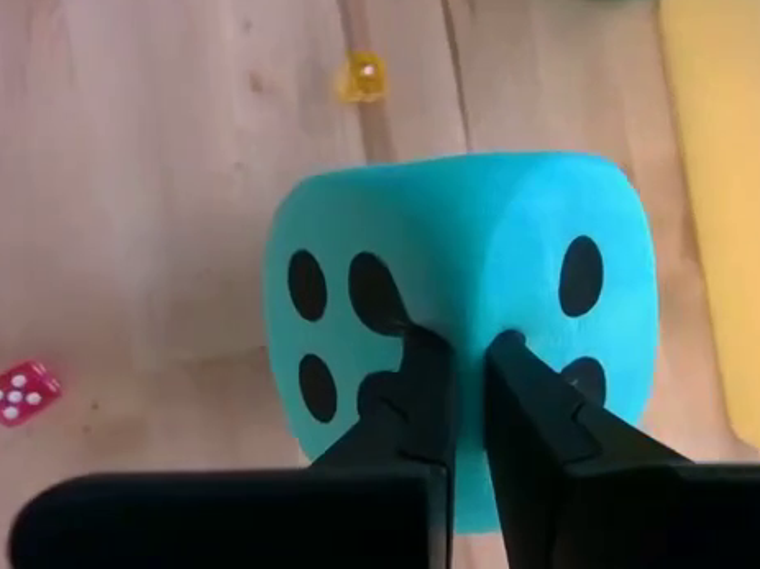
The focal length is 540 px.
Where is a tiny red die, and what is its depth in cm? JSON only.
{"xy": [23, 389], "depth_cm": 14.8}
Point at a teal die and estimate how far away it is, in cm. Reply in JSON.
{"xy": [471, 246], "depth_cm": 10.1}
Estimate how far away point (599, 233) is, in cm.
12.6
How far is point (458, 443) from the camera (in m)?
0.10
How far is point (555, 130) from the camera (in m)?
0.24
